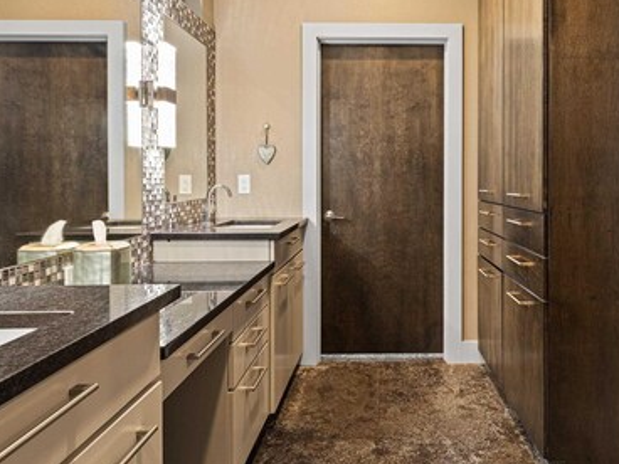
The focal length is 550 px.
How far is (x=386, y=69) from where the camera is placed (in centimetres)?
345

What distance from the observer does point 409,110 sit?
11.3ft

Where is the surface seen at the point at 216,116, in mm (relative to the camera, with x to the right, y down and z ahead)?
(-561, -720, 3504)

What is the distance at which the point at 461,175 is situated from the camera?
3.33 meters

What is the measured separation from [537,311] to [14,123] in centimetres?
184

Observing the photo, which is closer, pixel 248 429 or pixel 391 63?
pixel 248 429

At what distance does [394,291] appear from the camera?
11.7 ft

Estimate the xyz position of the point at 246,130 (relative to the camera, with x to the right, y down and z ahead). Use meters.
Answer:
(-0.38, -0.64, 3.51)

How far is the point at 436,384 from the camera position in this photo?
3109 mm

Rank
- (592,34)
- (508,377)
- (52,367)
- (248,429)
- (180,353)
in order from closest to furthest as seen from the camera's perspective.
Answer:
(52,367), (180,353), (592,34), (248,429), (508,377)

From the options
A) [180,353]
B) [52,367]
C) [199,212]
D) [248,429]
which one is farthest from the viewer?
[199,212]

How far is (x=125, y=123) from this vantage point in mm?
2294

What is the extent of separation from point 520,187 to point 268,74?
1.86 metres

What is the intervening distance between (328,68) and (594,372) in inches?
94.9

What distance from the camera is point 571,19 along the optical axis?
184 centimetres

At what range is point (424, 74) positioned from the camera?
3412mm

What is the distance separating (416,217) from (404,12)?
4.26 feet

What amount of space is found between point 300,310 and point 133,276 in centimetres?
125

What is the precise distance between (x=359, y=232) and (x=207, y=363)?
1.82 metres

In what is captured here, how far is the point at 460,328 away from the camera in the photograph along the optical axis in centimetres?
343

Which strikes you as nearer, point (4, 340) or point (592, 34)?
point (4, 340)

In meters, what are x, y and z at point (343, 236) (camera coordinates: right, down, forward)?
(0.24, 0.02, 3.60)

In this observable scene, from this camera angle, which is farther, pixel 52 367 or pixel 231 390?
pixel 231 390
